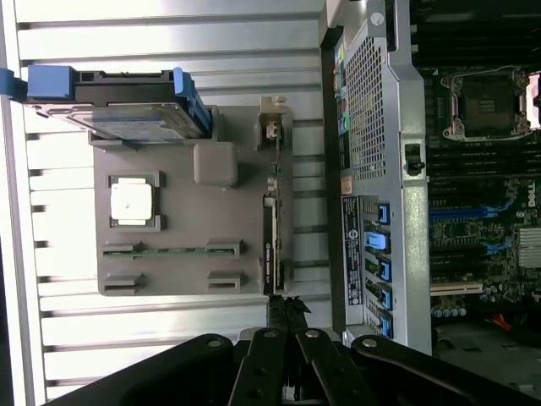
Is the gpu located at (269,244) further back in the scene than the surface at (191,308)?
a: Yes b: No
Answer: b: No
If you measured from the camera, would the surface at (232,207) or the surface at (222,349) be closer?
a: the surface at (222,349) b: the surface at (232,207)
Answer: a: the surface at (222,349)
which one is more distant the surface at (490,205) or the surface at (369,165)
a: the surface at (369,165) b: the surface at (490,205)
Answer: b: the surface at (490,205)
